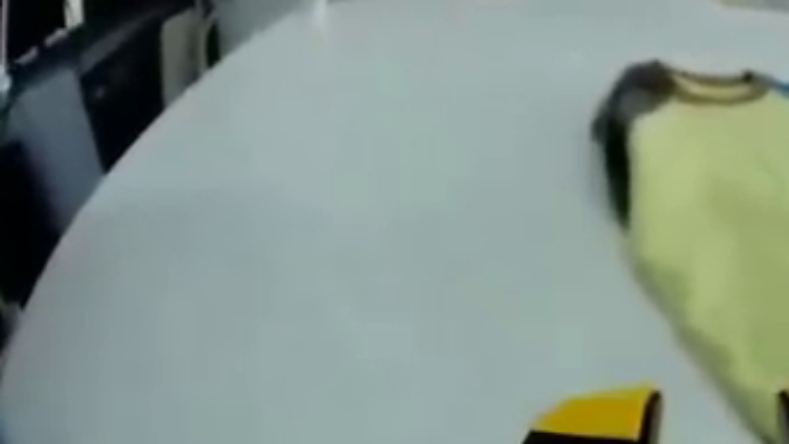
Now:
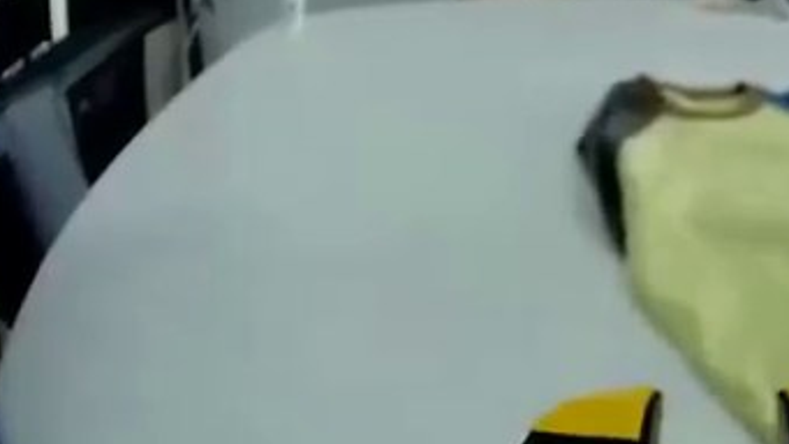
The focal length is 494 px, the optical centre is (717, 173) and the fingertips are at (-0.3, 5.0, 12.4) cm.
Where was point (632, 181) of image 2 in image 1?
[640, 162]
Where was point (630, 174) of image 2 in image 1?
[638, 155]
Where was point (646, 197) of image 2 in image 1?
[652, 178]
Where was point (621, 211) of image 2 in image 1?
[627, 190]
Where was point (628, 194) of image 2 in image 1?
[635, 174]
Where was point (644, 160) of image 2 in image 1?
[652, 143]
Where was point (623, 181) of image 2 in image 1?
[631, 162]
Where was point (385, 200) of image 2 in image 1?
[403, 179]
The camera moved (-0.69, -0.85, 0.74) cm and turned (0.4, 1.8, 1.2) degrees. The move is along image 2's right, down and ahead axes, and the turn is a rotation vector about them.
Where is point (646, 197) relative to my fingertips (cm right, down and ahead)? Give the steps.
Same point in image 1: (652, 178)
Lens distortion: small
Without the rotation = (652, 178) rotated by (-0.4, -1.8, -1.2) degrees = (636, 183)
Parallax in y = 183 - 197 = -14 px
Pixels from centre = 183 - 173 = 10 px
Depth = (focal length · move down - pixels from centre · move ahead) / parallax = (494 · (-0.85) - 10 · 0.74) / (-14) = (-419.9 - 7.4) / (-14) = -427.3 / (-14) = 30.5 cm
Right of the camera = (x - centre x) · depth / focal length = (646 - 717) · 30.5 / 494 = -4.4 cm
Down from the camera = (y - centre y) · depth / focal length = (197 - 173) · 30.5 / 494 = 1.5 cm
Offset = (right, down, depth) - fingertips = (-4.4, 1.5, 30.5) - (-0.3, 5.0, 12.4) = (-4.1, -3.5, 18.1) cm
Is that point where the fingertips would close? no
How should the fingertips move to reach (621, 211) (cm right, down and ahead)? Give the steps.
Same point in image 1: (627, 190)
Lens distortion: small
Without the rotation = (627, 190) rotated by (-0.4, -1.8, -1.2) degrees = (611, 196)
Parallax in y = 196 - 211 = -15 px
Pixels from centre = 196 - 173 = 23 px
Depth = (focal length · move down - pixels from centre · move ahead) / parallax = (494 · (-0.85) - 23 · 0.74) / (-15) = (-419.9 - 17.02) / (-15) = -436.92 / (-15) = 29.1 cm
Right of the camera = (x - centre x) · depth / focal length = (621 - 717) · 29.1 / 494 = -5.7 cm
Down from the camera = (y - centre y) · depth / focal length = (211 - 173) · 29.1 / 494 = 2.2 cm
Offset = (right, down, depth) - fingertips = (-5.7, 2.2, 29.1) - (-0.3, 5.0, 12.4) = (-5.4, -2.8, 16.7) cm
Is that point where the fingertips would close? no
